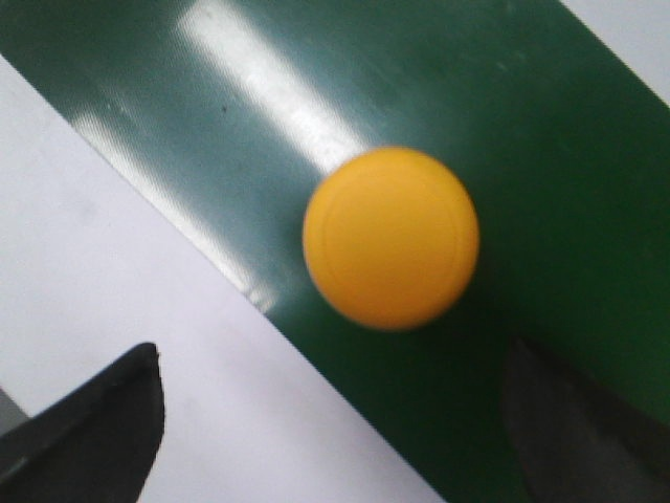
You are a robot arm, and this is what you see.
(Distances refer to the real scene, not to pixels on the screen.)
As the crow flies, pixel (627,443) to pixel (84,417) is 8.1 centimeters.
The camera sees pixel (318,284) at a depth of 9.5 centimeters.
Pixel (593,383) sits 9.1 centimeters from the camera.
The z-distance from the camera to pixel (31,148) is 27.1 centimeters.
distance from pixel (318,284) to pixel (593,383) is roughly 5.1 centimeters
